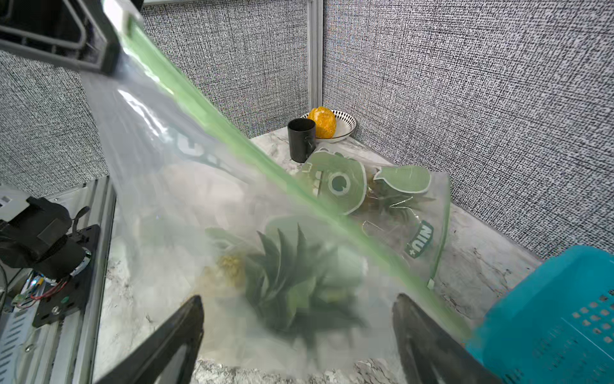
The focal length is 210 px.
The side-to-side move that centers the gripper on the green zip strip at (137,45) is 0.070 m left.
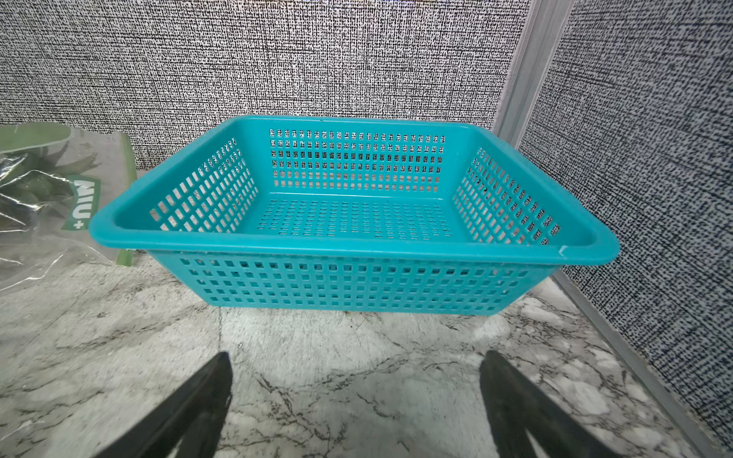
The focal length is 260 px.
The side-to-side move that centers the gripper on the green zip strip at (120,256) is 0.255 m left.
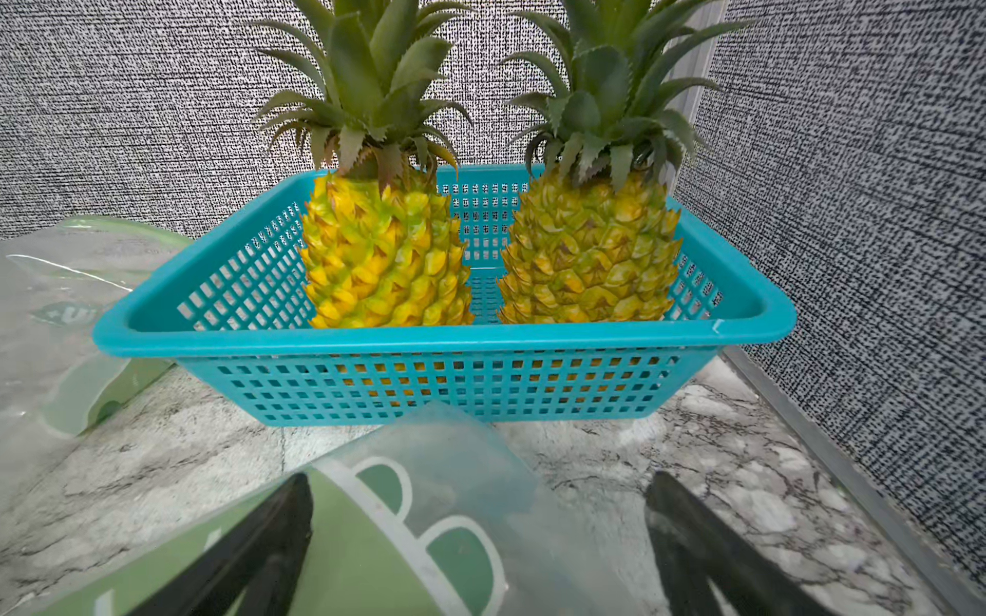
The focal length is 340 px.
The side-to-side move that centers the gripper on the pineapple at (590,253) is 0.057 m right.
